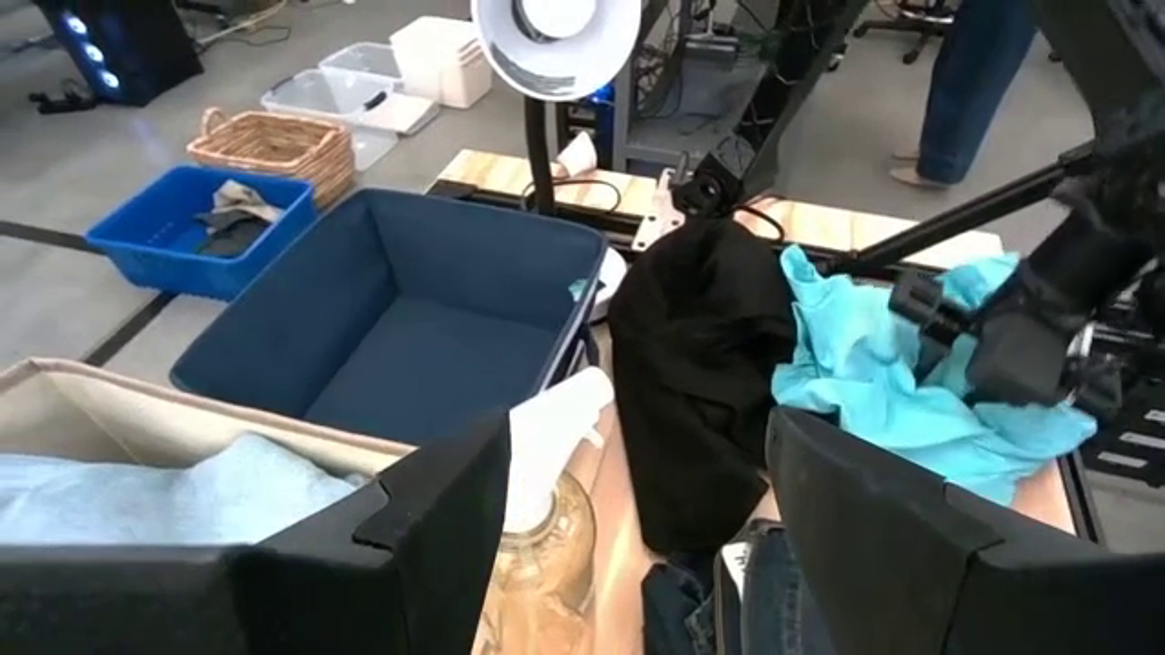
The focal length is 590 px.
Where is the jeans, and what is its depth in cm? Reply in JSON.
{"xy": [1005, 28], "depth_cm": 181.9}
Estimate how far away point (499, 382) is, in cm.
59.0
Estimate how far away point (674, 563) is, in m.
0.45
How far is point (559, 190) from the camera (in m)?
0.80
